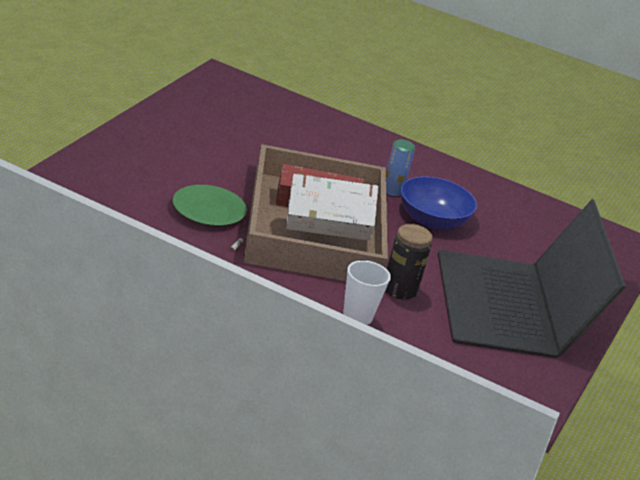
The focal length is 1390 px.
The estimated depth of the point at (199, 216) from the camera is 10.1 feet.
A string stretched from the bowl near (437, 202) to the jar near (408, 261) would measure 1.5 feet.
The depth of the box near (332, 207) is 9.9 feet.
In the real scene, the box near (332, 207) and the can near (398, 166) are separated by 1.1 feet, point to point.
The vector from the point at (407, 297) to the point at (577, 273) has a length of 1.2 feet.
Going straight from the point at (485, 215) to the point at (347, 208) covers 1.6 feet.
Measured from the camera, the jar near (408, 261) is 9.6 feet away.
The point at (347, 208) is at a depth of 9.9 feet.
